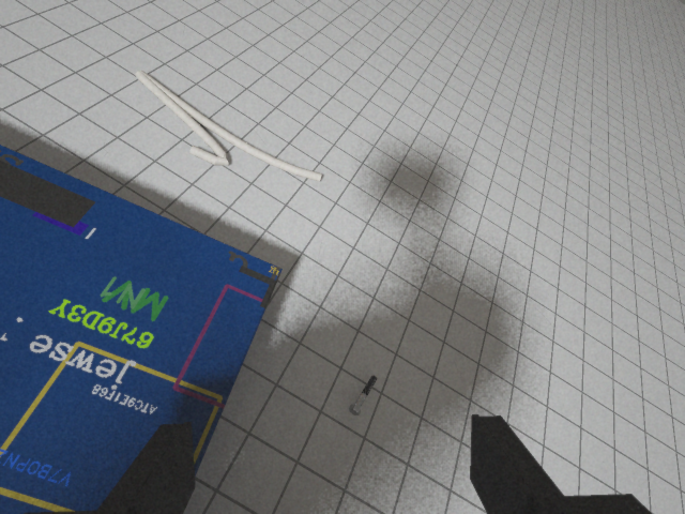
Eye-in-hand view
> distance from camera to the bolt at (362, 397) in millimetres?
186 millimeters
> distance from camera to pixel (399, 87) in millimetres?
342 millimeters
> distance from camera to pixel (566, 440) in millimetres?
220 millimeters
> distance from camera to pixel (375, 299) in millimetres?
222 millimeters
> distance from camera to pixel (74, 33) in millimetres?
241 millimeters
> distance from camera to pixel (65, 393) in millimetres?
129 millimeters
